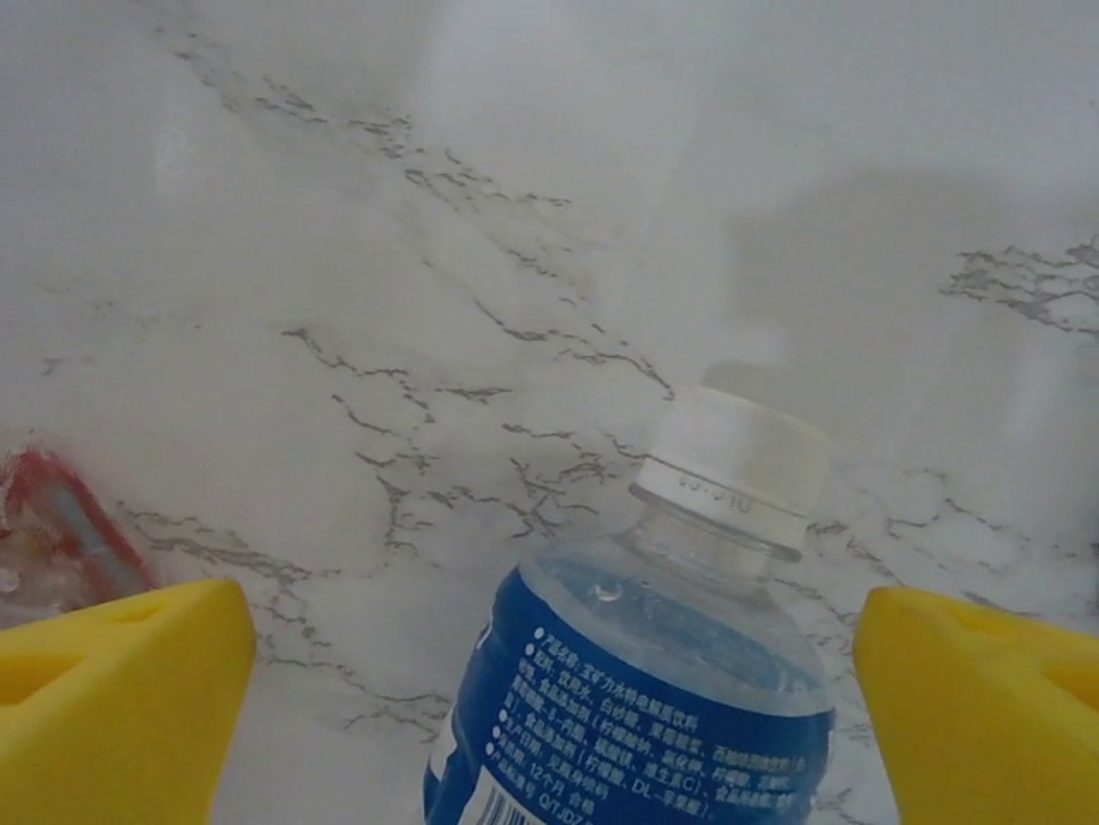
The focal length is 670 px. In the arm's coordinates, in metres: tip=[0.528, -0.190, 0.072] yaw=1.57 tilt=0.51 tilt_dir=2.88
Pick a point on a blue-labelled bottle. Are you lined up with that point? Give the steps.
Blue-labelled bottle: at (639, 688)
Going straight down, the gripper lands at: (541, 588)
Gap right in the image ≈ 0.012 m
Gap up in the image ≈ -0.010 m
Image right, in the arm's axes = (cos(yaw), sin(yaw)) = (cos(1.57), sin(1.57)) = (0.001, 1.000)
Image up, in the arm's axes = (-sin(yaw), cos(yaw)) = (-1.000, 0.001)
Move = gap right · image right + gap up · image up = 0.012 · (0.001, 1.000) + (-0.010) · (-1.000, 0.001) = (0.010, 0.012) m
Target = tip + move = (0.528, -0.190) + (0.010, 0.012) = (0.538, -0.178) m
Distance to move = √(0.010² + 0.012²) = 0.016 m
Lined up (within 0.02 m)? 0.016 < 0.02, so yes
